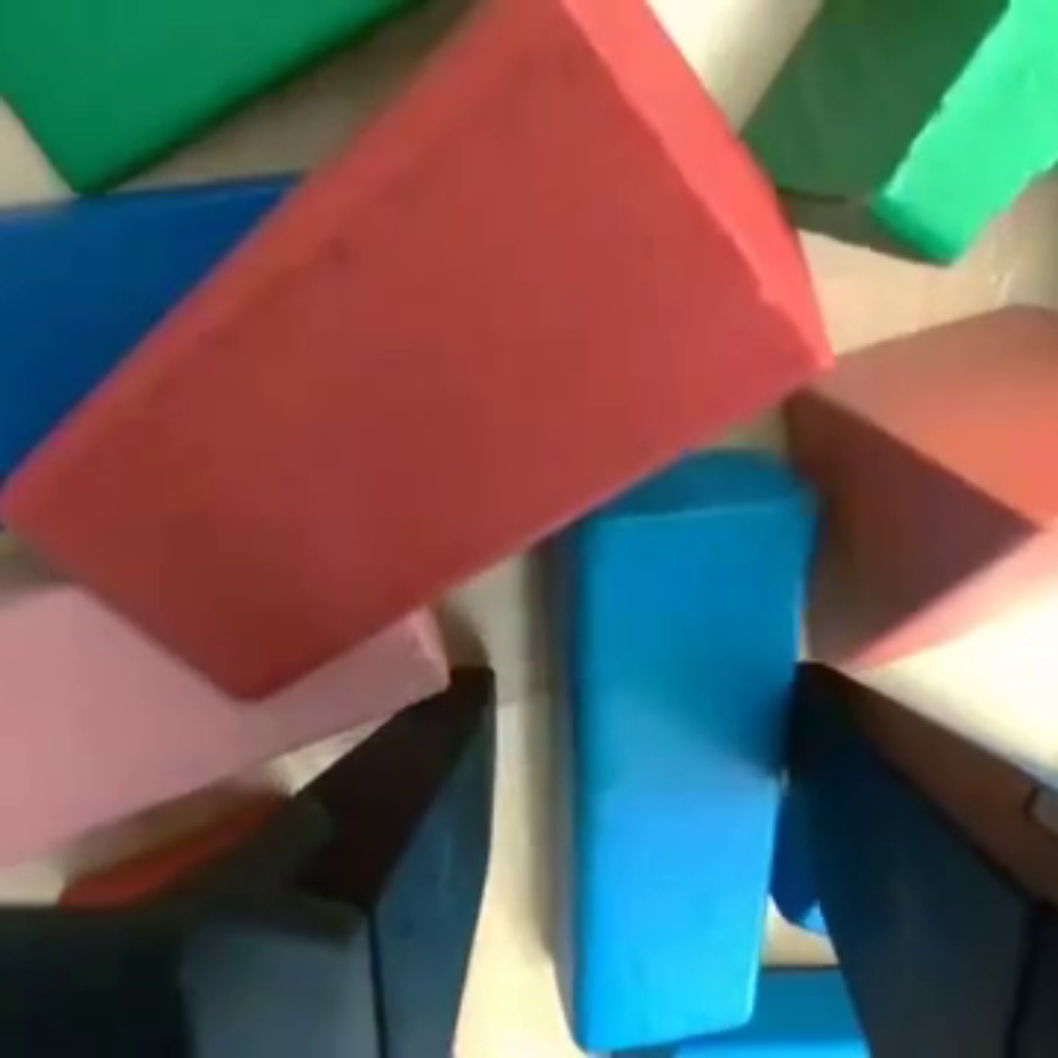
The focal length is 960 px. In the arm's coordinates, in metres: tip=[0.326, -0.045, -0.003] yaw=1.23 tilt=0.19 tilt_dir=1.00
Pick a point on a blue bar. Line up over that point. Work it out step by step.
Blue bar: pixel (671, 753)
Where the gripper would land: (638, 695)
Error right in the picture ≈ 0.001 m
Error up in the picture ≈ -0.002 m
Picture right, in the arm's axes = (cos(yaw), sin(yaw)) = (cos(1.23), sin(1.23)) = (0.334, 0.942)
Picture up, in the arm's axes = (-sin(yaw), cos(yaw)) = (-0.942, 0.334)
Move = error right × picture right + error up × picture up = 0.001 × (0.334, 0.942) + (-0.002) × (-0.942, 0.334) = (0.002, 0.000) m
New position = tip + move = (0.326, -0.045) + (0.002, 0.000) = (0.328, -0.045) m
Distance to move = √(0.002² + 0.000²) = 0.002 m
Lined up before moving (within 0.02 m)? 0.002 < 0.02, so yes
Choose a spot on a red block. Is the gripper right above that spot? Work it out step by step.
Red block: pixel (424, 383)
Where the gripper would land: (638, 695)
Error right in the picture ≈ -0.024 m
Error up in the picture ≈ 0.044 m
Picture right, in the arm's axes = (cos(yaw), sin(yaw)) = (cos(1.23), sin(1.23)) = (0.334, 0.942)
Picture up, in the arm's axes = (-sin(yaw), cos(yaw)) = (-0.942, 0.334)
Move = error right × picture right + error up × picture up = -0.024 × (0.334, 0.942) + 0.044 × (-0.942, 0.334) = (-0.049, -0.008) m
New position = tip + move = (0.326, -0.045) + (-0.049, -0.008) = (0.277, -0.053) m
Distance to move = √((-0.049)² + (-0.008)²) = 0.050 m
Lined up (within 0.02 m)? 0.050 ≥ 0.02, so no
